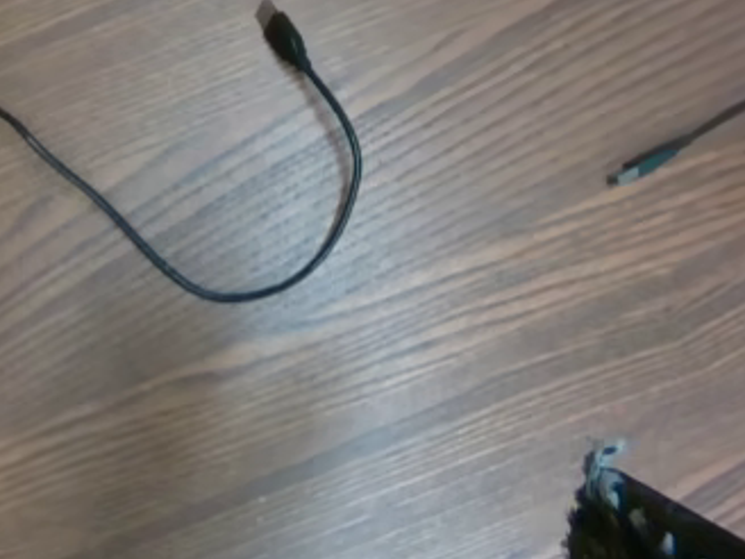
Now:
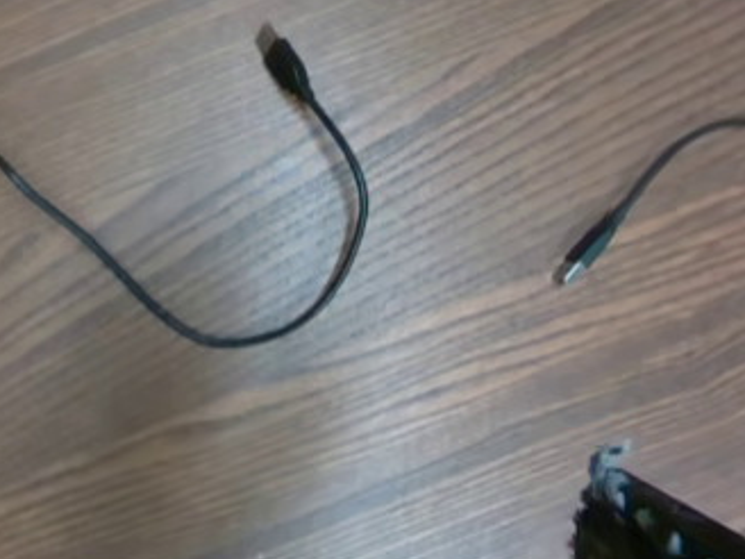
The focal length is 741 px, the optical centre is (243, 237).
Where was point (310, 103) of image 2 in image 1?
[307, 73]
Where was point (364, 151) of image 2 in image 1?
[358, 118]
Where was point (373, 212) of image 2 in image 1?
[367, 175]
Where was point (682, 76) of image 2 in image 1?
[658, 47]
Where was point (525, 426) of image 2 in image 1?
[512, 376]
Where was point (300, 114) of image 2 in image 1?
[298, 84]
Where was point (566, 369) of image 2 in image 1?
[550, 323]
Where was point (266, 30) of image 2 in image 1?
[266, 5]
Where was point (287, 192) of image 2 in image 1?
[285, 156]
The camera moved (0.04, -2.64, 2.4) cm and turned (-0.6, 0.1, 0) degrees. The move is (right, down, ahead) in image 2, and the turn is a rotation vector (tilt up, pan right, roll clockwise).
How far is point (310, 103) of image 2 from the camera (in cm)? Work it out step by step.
In image 1: (307, 73)
Lens distortion: small
Corrected for the turn = (307, 73) rotated by (0.6, -0.1, 0) degrees = (306, 65)
Shift in y = 65 - 103 = -38 px
Pixels from centre = 65 - 237 = -172 px
Depth = (focal length * move down - pixels from centre * move ahead) / shift = (741 * (-2.64) - (-172) * 2.4) / (-38) = (-1956.24 - (-412.8)) / (-38) = -1543.44 / (-38) = 40.6 cm
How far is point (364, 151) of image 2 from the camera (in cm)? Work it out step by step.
In image 1: (358, 118)
Lens distortion: small
Corrected for the turn = (358, 118) rotated by (0.6, -0.1, 0) degrees = (357, 110)
Shift in y = 110 - 151 = -41 px
Pixels from centre = 110 - 237 = -127 px
Depth = (focal length * move down - pixels from centre * move ahead) / shift = (741 * (-2.64) - (-127) * 2.4) / (-41) = (-1956.24 - (-304.8)) / (-41) = -1651.44 / (-41) = 40.3 cm
